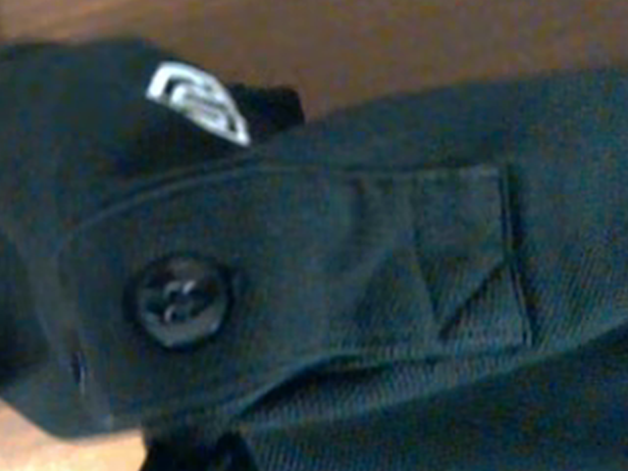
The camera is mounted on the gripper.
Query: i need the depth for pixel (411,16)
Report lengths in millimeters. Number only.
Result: 289
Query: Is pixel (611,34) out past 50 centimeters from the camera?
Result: No.
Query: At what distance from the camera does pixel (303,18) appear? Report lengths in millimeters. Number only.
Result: 286
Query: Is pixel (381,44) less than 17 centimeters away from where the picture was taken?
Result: No.
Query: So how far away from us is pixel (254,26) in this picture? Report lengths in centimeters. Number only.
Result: 28.5
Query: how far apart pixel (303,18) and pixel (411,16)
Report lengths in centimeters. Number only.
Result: 4.7
